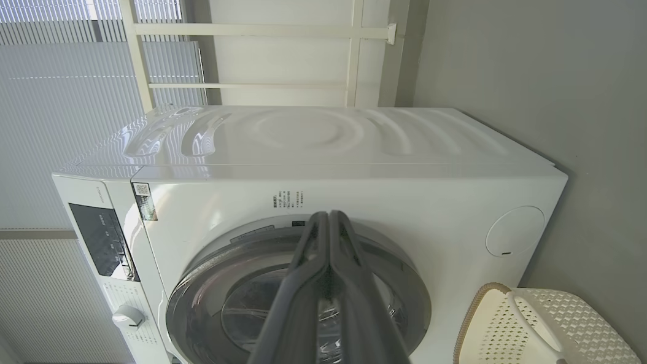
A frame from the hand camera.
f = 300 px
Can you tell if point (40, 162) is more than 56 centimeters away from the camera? yes
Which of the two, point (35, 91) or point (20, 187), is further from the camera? point (20, 187)
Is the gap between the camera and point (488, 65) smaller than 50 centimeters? no
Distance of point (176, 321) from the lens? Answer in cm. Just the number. 47
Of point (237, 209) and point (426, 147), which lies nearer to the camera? point (237, 209)
